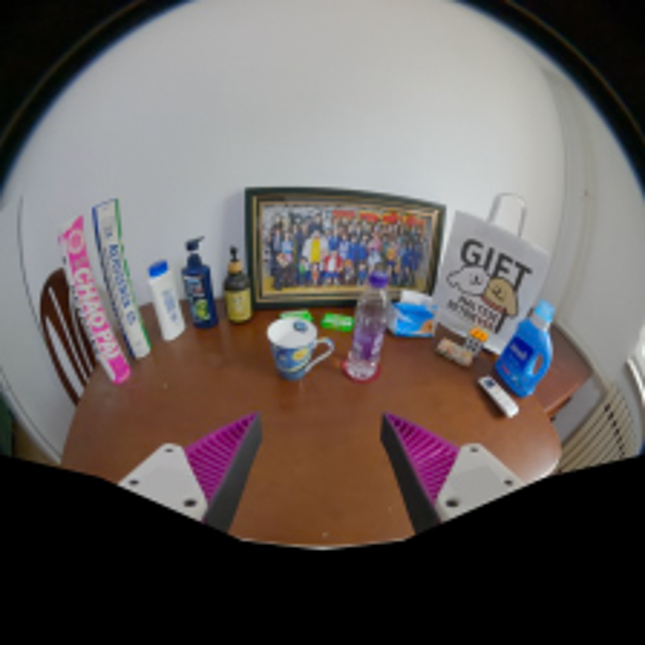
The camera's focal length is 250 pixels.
Is pixel (154, 203) further away from the camera than pixel (136, 395)? Write 1 for yes and 0 for no. 1
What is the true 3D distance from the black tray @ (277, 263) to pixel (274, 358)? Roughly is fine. not in the image
Where in the image do you see the brown wooden table, and how far from the camera (in cm)? (318, 447), 39 cm
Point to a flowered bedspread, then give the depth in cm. no flowered bedspread in this image
how far pixel (447, 182) from pixel (384, 482)
Roughly is fine. 88 cm
